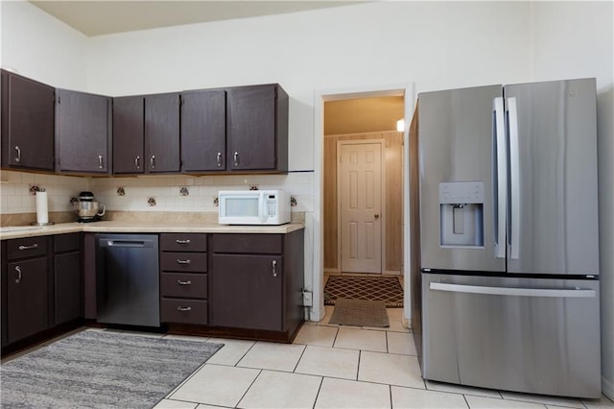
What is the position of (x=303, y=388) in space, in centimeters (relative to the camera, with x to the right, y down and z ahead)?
(-2, 110, 183)

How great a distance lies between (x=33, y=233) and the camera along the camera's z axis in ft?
7.60

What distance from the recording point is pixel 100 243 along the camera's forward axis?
2643 millimetres

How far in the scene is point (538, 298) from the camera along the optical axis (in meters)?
1.68

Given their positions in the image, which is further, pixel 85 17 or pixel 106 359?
pixel 85 17

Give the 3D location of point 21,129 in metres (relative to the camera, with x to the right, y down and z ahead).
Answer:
(-2.36, -0.62, 2.52)

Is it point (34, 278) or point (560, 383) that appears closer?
point (560, 383)

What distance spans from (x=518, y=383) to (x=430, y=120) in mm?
1584

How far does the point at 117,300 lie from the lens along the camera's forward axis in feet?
8.54

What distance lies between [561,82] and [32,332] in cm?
392

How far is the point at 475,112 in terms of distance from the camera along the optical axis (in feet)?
5.75

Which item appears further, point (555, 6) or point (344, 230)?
point (344, 230)

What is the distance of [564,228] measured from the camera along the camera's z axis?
1.67 meters

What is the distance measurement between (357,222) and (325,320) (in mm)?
2584

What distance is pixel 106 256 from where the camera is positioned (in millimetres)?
2627

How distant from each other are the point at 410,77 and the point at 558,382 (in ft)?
8.00

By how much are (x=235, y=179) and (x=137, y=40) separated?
1.90m

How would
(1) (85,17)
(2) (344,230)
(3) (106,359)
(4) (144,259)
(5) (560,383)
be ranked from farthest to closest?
(2) (344,230) → (1) (85,17) → (4) (144,259) → (3) (106,359) → (5) (560,383)

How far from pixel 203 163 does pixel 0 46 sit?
1.98 m

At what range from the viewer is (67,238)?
2.58 m

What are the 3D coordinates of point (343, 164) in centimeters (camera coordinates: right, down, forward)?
(65, -70, 533)

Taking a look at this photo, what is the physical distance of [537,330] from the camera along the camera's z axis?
1.69 metres

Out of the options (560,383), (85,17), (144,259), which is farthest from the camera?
(85,17)
